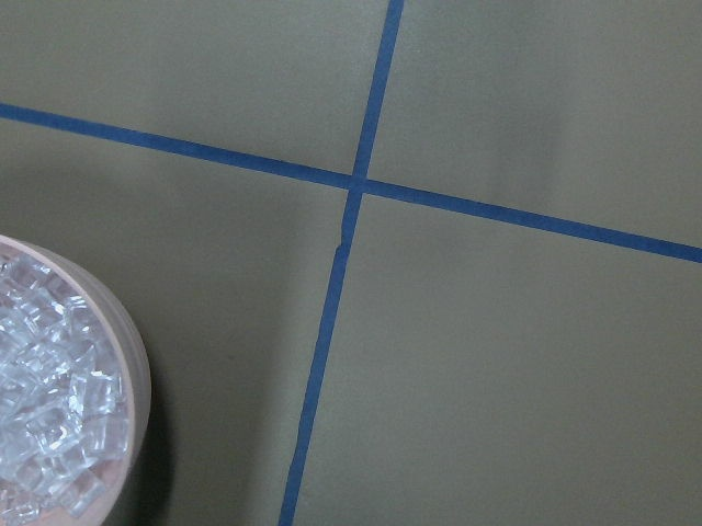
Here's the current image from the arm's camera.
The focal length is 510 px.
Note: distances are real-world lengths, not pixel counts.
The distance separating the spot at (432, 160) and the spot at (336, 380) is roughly 17.0cm.
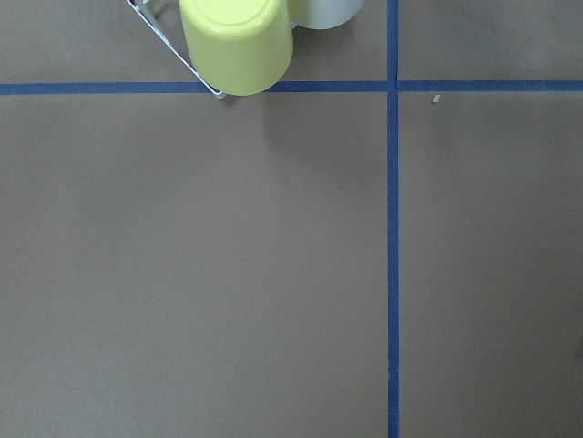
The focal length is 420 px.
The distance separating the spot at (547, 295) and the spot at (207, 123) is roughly 35.2cm.
